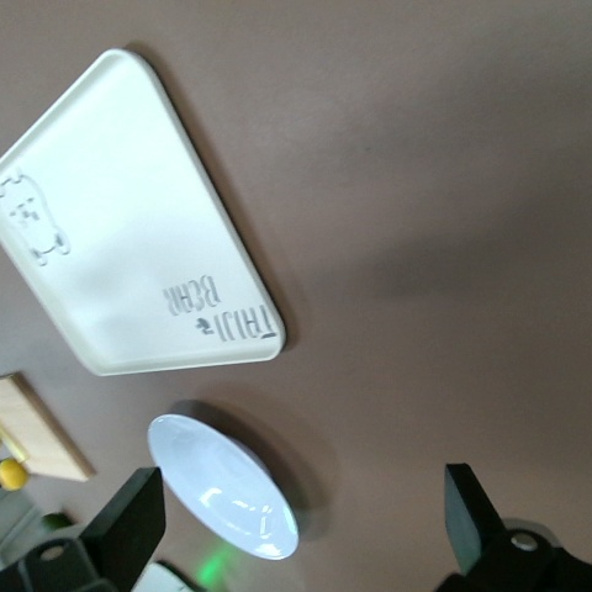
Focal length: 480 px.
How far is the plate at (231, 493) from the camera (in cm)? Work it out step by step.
True size ≈ 21.5 cm
Edge pixels: (156, 419), (292, 554)
Size in the image = √((292 - 156)² + (554 - 419)²) = 192 px
Distance = focal length × true size / size in the image = 480 × 21.5 / 192 = 53.8 cm
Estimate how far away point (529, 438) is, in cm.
32.7
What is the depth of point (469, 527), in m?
0.121
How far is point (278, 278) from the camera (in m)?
0.379
